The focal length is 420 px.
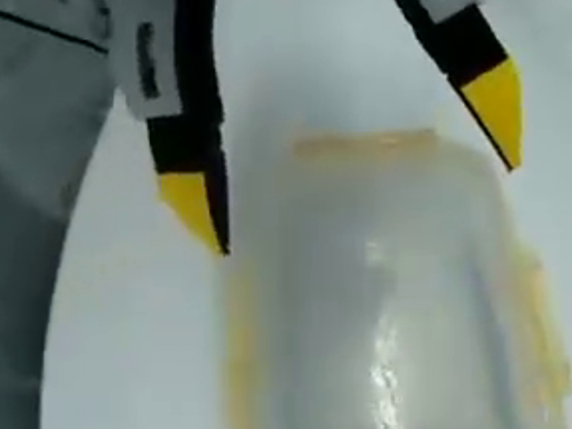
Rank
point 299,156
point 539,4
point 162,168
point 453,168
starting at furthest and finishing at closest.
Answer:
1. point 539,4
2. point 299,156
3. point 453,168
4. point 162,168

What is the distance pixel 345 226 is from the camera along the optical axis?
0.806 feet

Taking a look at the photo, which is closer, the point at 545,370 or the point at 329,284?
the point at 545,370

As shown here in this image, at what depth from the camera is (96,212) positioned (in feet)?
1.002

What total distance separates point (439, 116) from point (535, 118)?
7.2cm

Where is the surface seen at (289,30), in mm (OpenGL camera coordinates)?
(-6, 176, -382)

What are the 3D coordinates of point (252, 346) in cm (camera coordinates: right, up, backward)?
(-2.0, -6.9, -21.8)

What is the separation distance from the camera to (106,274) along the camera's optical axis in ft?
0.887

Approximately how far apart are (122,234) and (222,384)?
134 millimetres

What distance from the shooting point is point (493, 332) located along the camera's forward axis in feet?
0.623

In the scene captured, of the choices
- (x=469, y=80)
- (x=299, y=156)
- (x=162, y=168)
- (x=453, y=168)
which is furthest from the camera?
(x=299, y=156)

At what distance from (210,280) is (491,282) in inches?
6.33

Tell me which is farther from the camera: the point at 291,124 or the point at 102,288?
the point at 291,124

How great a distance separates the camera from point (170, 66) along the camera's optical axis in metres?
0.134

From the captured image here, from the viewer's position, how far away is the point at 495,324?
0.629ft

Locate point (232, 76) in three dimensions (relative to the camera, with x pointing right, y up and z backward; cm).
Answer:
(-5.2, 12.0, -35.7)

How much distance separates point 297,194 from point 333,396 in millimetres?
126

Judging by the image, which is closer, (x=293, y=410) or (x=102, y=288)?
(x=293, y=410)

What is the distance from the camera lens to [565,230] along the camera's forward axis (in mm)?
210

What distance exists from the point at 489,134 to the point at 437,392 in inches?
4.94

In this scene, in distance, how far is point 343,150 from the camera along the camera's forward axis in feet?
0.911

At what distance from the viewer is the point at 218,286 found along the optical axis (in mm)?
244

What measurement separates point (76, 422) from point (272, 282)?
154mm
